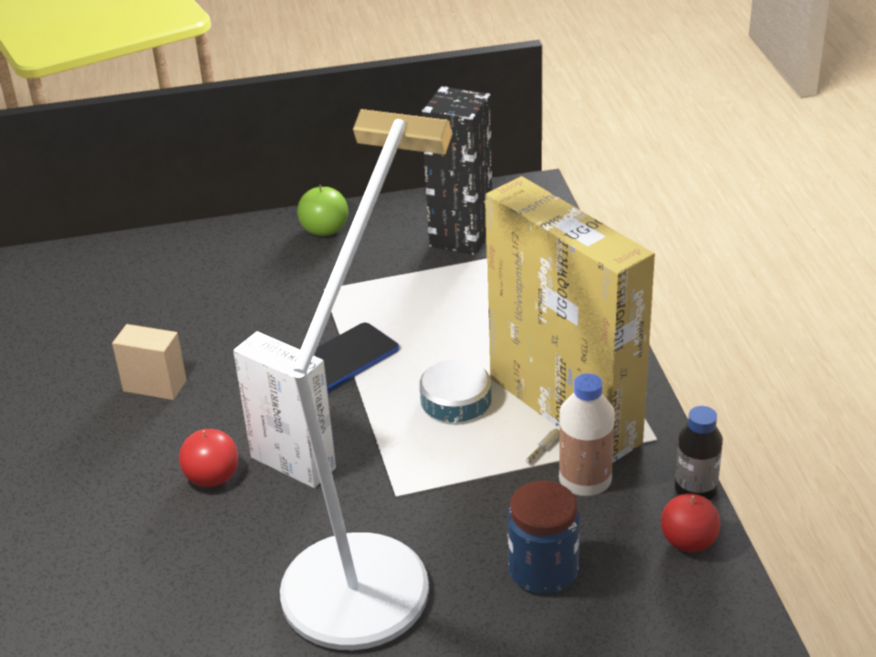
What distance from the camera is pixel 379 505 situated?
1.58m

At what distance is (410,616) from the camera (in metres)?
1.43

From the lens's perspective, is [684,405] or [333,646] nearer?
[333,646]

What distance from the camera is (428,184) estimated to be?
191.0 cm

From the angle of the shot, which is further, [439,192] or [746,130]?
[746,130]

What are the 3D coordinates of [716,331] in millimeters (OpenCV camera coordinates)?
(575, 7, 2957)

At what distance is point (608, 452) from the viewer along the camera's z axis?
1.55 metres

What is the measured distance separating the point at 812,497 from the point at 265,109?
1.20 m

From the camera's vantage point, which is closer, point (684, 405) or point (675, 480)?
point (675, 480)

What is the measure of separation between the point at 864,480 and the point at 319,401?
1392 mm

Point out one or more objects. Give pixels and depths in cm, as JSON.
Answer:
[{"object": "jar", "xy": [543, 537], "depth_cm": 141.9}, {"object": "can", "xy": [455, 391], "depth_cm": 167.3}]

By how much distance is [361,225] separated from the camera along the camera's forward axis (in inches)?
51.32

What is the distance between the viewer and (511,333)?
1660 millimetres

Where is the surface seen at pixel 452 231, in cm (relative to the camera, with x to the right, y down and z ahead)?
(1.9, -13.2, 194.2)

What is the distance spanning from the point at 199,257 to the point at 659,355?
4.002 ft

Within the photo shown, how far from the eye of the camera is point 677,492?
5.170 ft

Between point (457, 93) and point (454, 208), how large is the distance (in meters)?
0.15

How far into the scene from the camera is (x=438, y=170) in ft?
6.20
